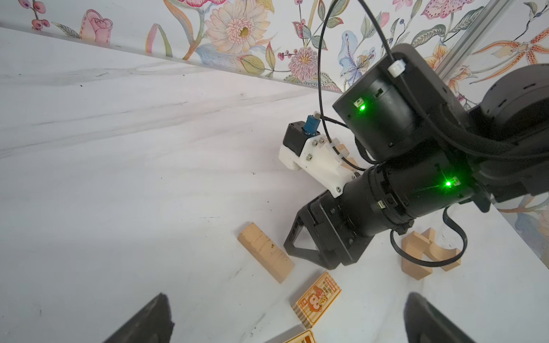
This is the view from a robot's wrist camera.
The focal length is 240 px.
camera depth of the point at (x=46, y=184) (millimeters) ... 280
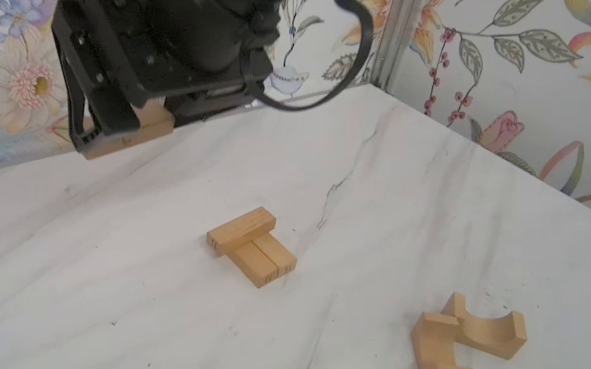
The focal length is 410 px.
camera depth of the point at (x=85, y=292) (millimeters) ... 354
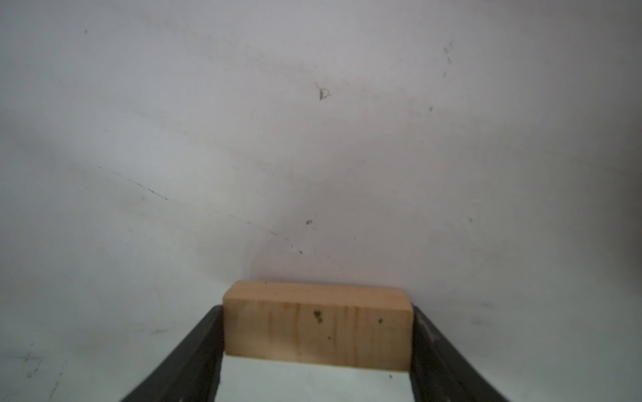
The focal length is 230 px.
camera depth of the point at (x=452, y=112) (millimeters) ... 86
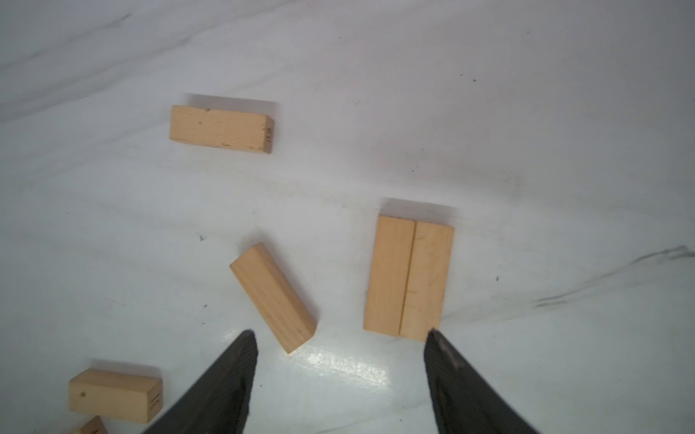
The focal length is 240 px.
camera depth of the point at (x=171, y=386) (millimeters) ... 207
